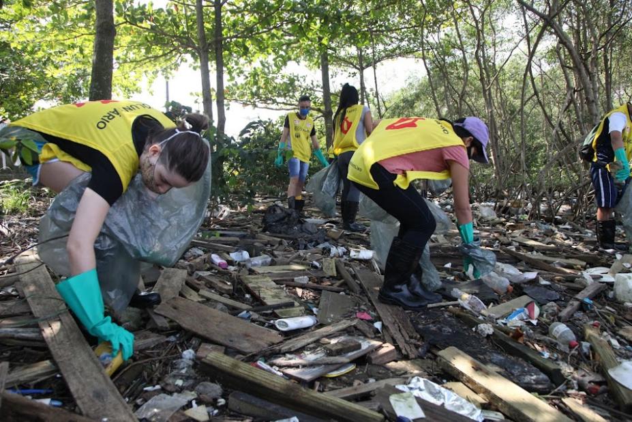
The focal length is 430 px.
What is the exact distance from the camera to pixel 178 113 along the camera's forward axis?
4480 mm

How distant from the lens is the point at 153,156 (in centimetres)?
218

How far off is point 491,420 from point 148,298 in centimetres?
219

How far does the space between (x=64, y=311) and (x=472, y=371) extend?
240 cm

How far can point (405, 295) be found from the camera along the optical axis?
11.0 ft

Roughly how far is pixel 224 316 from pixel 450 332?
1.54 meters

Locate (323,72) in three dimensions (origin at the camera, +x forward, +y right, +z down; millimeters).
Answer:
(12320, 214, -3941)

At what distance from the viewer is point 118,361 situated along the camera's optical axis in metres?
2.21

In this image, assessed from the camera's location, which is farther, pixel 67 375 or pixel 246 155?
pixel 246 155

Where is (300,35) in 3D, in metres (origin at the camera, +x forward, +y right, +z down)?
(8.46, -0.31, -3.43)

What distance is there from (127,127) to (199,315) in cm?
128

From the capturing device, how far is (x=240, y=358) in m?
2.47

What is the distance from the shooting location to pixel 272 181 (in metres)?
9.23

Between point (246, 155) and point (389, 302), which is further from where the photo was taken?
point (246, 155)

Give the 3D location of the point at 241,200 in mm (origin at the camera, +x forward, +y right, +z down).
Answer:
(5645, -972, -138)

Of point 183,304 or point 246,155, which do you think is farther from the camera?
point 246,155

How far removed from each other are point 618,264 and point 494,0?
8673 mm

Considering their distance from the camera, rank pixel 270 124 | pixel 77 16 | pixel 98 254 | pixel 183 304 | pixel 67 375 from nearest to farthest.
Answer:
pixel 67 375, pixel 98 254, pixel 183 304, pixel 77 16, pixel 270 124

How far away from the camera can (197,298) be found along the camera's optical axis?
10.6 ft

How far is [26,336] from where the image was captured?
2.43 m

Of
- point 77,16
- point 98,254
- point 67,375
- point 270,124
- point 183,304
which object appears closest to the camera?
point 67,375

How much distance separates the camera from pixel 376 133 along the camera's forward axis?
3.39 meters

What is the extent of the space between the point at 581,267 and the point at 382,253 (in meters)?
2.40
